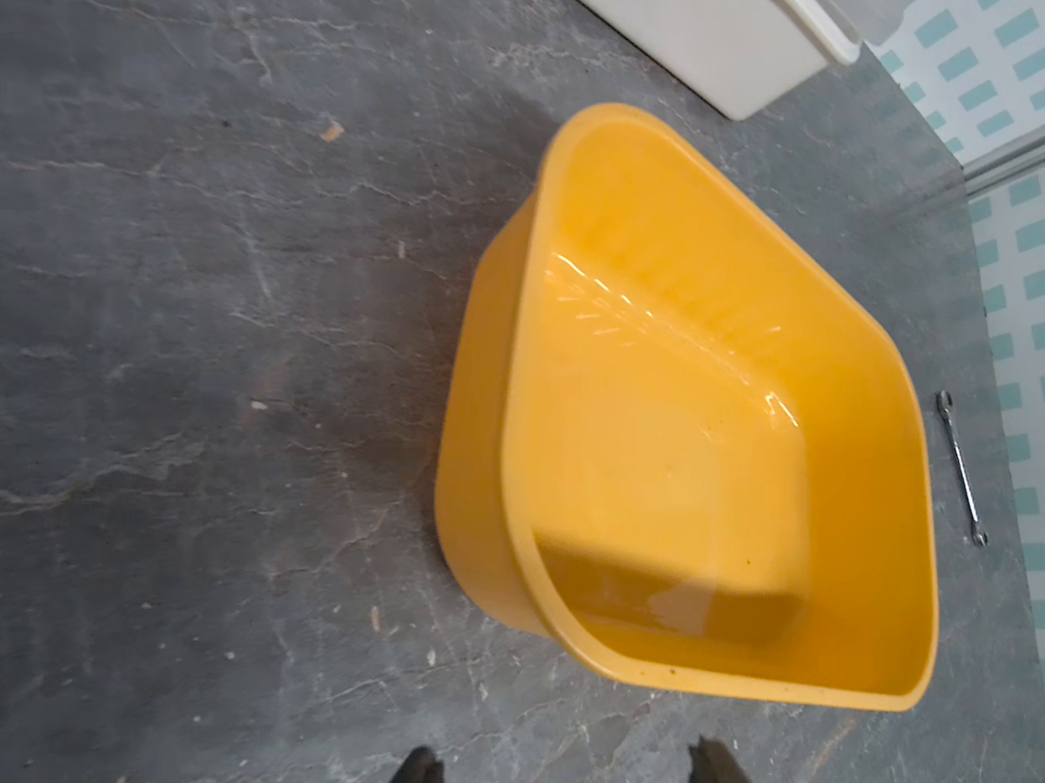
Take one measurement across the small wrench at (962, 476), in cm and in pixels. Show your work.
Real size ≈ 13.6 cm
Edge pixels: (941, 390), (980, 545)
Size in the image = √((980 − 941)² + (545 − 390)²) = 160 px
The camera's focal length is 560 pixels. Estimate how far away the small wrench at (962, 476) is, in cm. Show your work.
Depth = focal length × real size / size in the image = 560 × 13.6 / 160 = 47.6 cm
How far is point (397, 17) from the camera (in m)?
0.204
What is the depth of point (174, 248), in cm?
15.0
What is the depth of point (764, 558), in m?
0.289
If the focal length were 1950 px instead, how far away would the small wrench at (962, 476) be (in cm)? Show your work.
Depth = focal length × real size / size in the image = 1950 × 13.6 / 160 = 165.8 cm
